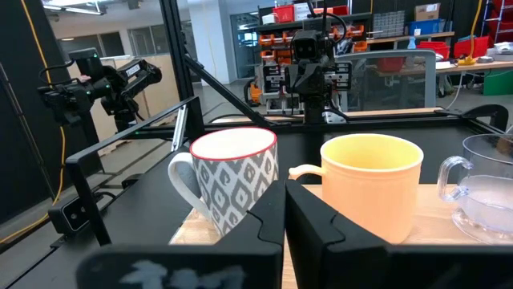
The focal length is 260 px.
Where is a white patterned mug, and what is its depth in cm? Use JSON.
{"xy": [232, 157], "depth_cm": 21.5}
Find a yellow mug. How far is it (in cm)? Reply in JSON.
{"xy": [377, 152], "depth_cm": 26.0}
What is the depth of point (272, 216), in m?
0.071
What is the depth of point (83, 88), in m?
0.594
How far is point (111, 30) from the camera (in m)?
3.847
